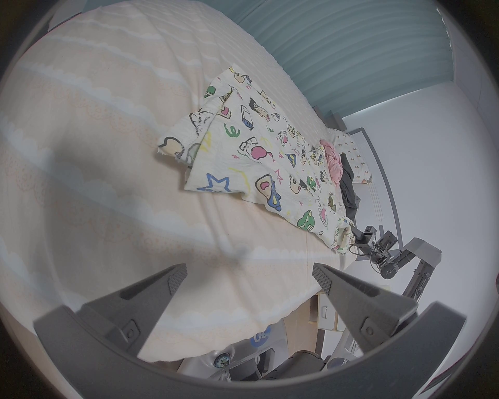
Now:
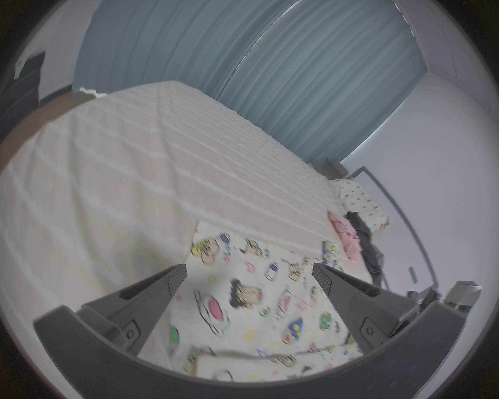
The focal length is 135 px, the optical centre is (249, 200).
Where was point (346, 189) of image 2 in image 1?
[341, 139]
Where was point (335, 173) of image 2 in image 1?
[334, 125]
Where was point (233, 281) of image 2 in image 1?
[252, 99]
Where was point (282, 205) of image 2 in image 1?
[285, 102]
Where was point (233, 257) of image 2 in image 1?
[253, 90]
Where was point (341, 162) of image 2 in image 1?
[342, 118]
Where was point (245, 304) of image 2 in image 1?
[259, 113]
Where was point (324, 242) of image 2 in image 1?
[314, 147]
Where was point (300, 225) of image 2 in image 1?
[297, 121]
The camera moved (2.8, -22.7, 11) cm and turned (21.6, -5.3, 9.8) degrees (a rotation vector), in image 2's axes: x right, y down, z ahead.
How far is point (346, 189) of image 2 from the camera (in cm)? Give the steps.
In image 1: (341, 139)
Lens distortion: too large to triangulate
Estimated depth ~ 115.4 cm
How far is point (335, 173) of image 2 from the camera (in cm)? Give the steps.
In image 1: (334, 125)
Lens distortion: too large to triangulate
Estimated depth ~ 146.4 cm
